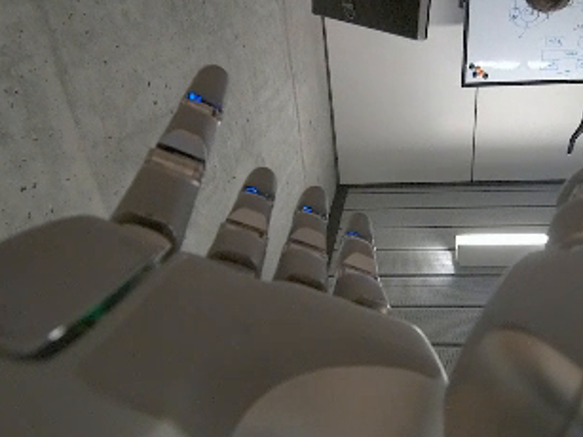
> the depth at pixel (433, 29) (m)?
2.195 m
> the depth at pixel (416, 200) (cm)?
251.6 cm
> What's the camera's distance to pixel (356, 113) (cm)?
254.8 cm
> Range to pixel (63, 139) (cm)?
65.0 cm
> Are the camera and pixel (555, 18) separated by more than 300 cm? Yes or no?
no
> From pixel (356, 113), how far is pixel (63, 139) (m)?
2.087 m
